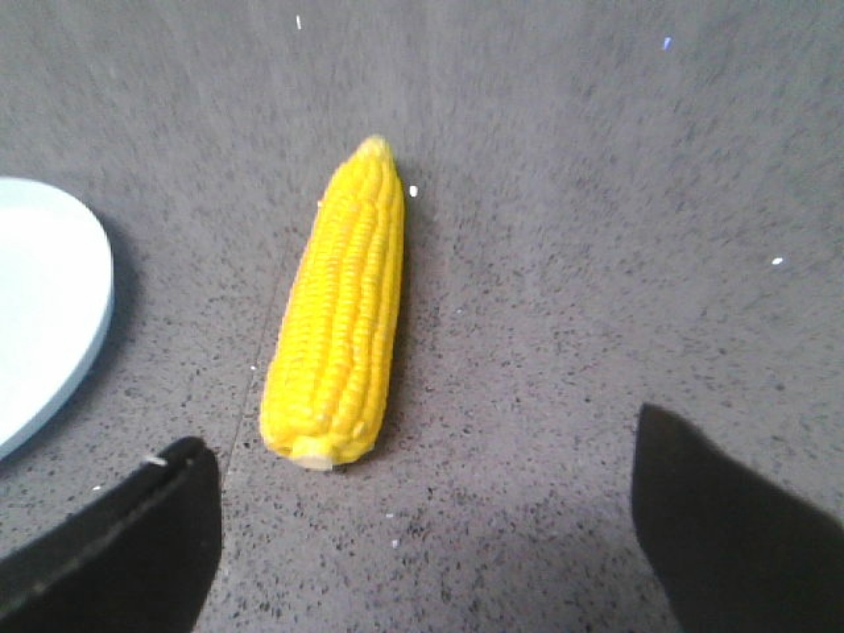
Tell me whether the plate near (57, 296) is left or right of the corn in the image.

left

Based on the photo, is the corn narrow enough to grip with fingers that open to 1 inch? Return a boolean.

false

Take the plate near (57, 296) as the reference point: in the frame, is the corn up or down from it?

down

